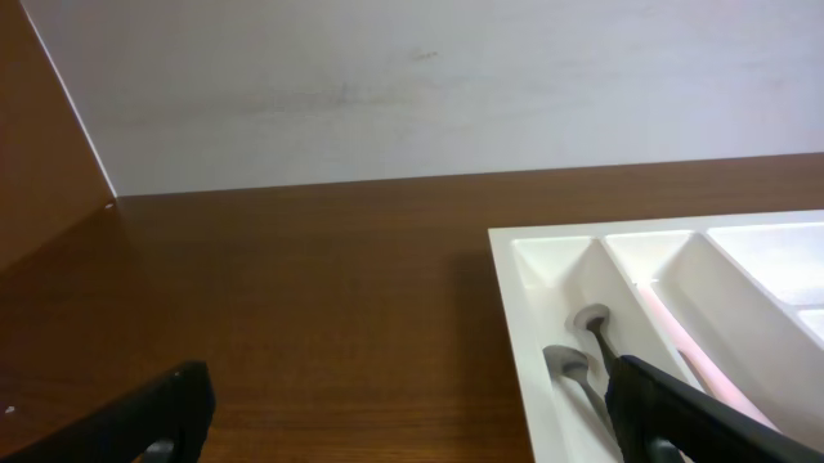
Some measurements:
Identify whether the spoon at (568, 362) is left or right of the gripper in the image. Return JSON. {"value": "right"}
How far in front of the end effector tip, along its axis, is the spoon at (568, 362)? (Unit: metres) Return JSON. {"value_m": 0.152}
